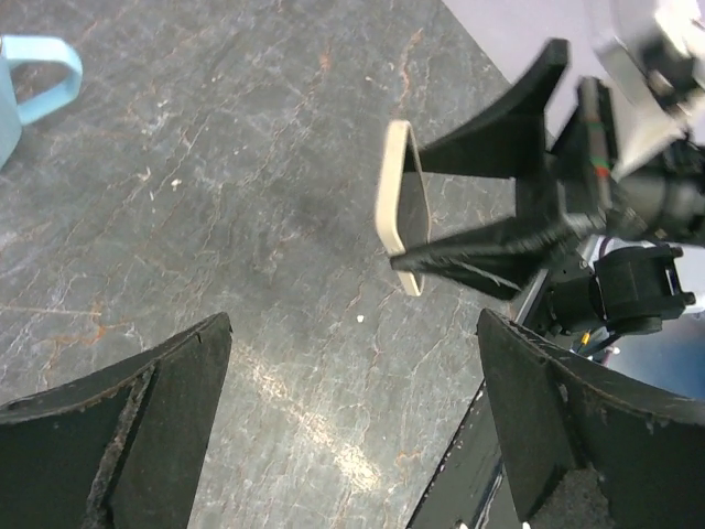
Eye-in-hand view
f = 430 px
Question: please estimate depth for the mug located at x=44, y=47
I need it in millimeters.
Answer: 249 millimeters.

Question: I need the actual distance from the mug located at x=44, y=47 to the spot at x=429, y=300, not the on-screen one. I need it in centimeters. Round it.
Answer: 37 centimeters.

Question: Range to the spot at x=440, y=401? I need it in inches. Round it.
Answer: 17 inches.

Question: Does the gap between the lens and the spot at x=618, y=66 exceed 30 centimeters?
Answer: No.

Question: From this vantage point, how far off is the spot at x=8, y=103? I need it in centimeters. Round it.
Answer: 25 centimeters.

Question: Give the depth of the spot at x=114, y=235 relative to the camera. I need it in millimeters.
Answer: 330 millimeters.

